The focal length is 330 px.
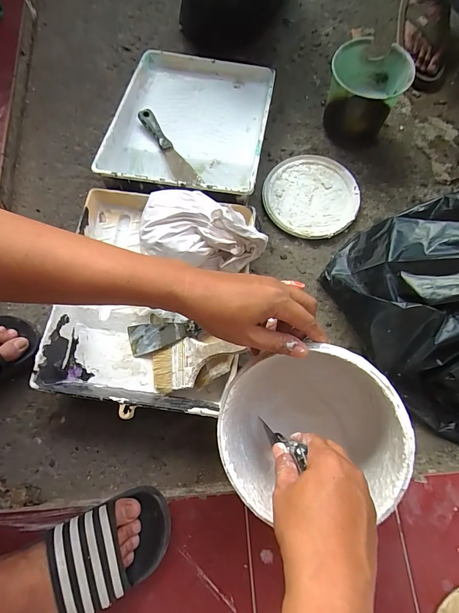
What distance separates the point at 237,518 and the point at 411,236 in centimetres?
46.9

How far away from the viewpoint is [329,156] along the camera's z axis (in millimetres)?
669

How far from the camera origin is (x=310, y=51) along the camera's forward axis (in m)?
0.771

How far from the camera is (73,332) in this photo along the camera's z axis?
553 millimetres

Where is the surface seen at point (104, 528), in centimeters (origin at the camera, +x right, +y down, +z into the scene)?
(-15.5, 27.5, 41.1)

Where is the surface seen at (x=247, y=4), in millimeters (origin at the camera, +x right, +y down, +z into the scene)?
(38, -644, 708)

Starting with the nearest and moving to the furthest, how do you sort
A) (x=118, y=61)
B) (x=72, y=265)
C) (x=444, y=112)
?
(x=72, y=265), (x=444, y=112), (x=118, y=61)

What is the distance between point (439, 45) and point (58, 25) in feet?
3.132

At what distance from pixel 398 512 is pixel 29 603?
0.461 metres

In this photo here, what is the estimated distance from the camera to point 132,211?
60.0cm

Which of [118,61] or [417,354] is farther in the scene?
[118,61]

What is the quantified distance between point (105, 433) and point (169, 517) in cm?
16.7

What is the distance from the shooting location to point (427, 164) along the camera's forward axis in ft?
2.167

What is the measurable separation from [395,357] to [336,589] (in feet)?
1.186

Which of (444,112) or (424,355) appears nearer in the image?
(424,355)

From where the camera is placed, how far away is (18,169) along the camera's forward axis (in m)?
0.698

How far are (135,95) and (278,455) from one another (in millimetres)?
731

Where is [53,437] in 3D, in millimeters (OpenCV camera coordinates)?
(-277, 205, 521)

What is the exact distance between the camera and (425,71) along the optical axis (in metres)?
0.738

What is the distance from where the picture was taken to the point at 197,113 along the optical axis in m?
0.703

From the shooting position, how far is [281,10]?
788 mm

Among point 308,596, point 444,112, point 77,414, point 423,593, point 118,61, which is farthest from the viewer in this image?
point 118,61

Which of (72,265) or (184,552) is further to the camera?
(184,552)
